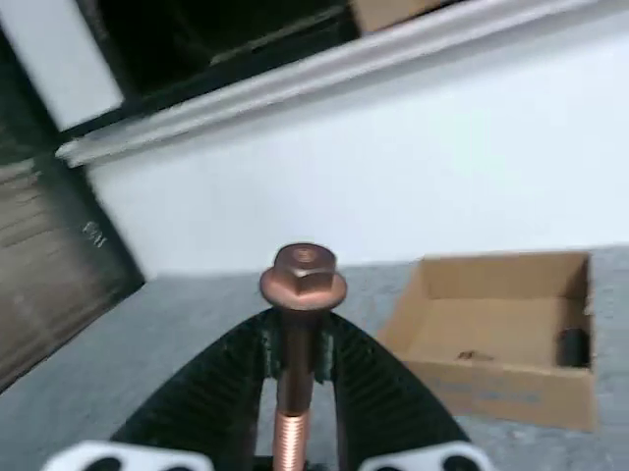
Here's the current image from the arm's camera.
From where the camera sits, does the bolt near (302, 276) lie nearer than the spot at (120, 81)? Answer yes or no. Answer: Yes.
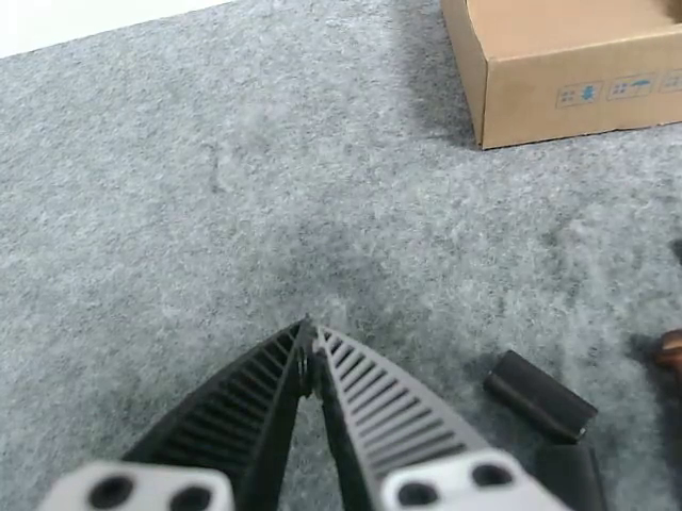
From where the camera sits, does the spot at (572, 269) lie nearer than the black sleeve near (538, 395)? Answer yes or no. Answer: No.
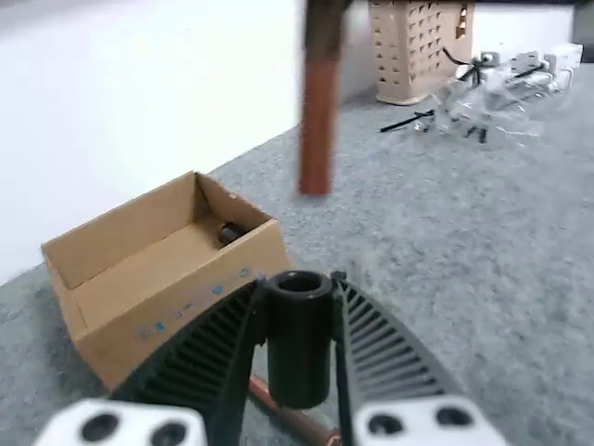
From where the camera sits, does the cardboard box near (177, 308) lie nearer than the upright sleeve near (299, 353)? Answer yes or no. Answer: No.
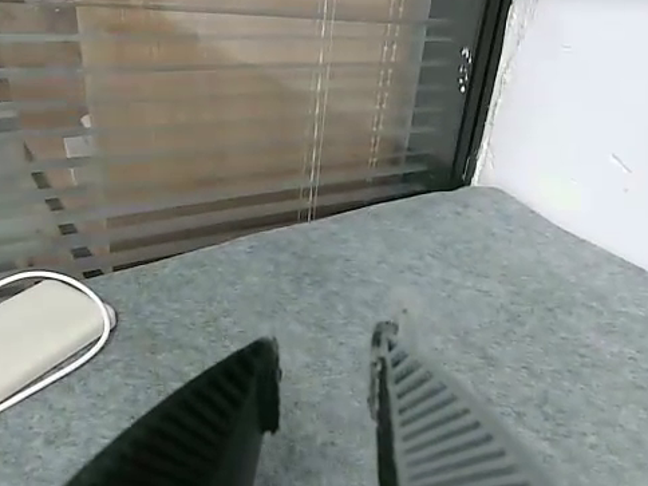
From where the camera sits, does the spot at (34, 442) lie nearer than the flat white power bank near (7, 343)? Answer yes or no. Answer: Yes.
